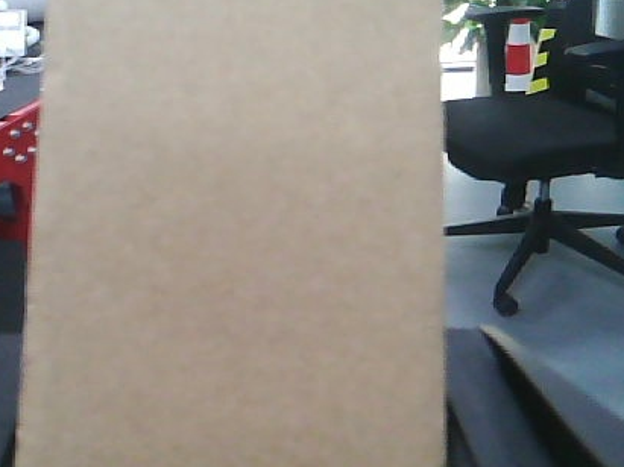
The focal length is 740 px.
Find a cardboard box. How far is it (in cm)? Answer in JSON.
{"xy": [239, 214], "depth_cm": 8.3}
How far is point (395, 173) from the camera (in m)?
0.08
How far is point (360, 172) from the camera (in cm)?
8.2
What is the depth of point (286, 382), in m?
0.08
